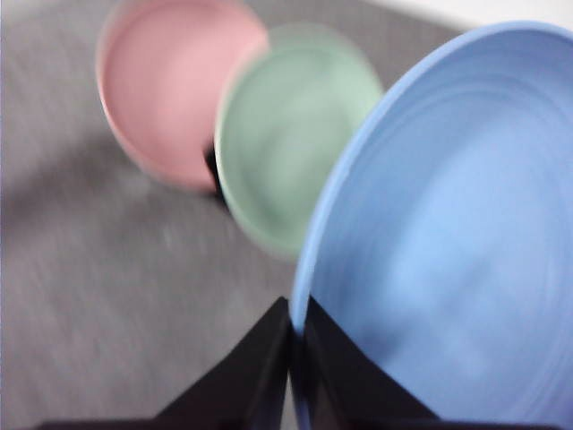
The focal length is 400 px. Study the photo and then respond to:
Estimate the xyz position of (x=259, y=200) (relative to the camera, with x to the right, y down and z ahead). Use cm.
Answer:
(-2.9, -1.1, 34.1)

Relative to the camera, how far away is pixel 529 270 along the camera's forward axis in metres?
0.174

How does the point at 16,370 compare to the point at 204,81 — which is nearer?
the point at 16,370

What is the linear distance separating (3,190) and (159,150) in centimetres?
21.6

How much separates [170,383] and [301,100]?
0.269 metres

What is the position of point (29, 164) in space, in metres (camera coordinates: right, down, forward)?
(-0.316, -0.059, 0.484)

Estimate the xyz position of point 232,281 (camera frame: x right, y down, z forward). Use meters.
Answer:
(-0.058, 0.065, 0.384)

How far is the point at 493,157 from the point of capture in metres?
0.156

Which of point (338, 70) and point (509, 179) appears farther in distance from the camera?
point (338, 70)

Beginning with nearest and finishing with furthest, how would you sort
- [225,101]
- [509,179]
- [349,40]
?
[509,179] < [225,101] < [349,40]

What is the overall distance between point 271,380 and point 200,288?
30.9 centimetres

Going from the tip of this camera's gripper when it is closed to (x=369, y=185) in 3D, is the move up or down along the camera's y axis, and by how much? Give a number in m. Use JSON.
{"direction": "up", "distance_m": 0.039}

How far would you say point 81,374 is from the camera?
34.1 cm

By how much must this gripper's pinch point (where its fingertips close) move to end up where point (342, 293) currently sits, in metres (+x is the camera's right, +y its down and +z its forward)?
(0.015, -0.003, 0.011)

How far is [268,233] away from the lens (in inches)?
13.09

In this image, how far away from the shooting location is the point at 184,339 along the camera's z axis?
1.163ft

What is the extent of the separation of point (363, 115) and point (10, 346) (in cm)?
39.1

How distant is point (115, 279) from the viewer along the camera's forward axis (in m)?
0.390

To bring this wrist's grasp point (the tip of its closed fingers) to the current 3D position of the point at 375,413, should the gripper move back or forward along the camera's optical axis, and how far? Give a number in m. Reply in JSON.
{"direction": "back", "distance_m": 0.056}

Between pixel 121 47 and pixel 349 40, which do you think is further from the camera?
pixel 349 40

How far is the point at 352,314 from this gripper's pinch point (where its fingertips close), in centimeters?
2.5

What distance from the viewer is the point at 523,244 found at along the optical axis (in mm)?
171

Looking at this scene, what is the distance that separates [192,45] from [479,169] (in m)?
0.361

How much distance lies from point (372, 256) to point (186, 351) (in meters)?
0.260

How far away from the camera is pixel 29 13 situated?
2.245 feet

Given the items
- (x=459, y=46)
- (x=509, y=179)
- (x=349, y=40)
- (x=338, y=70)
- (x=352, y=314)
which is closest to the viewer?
(x=459, y=46)

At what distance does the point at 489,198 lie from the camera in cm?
16.0
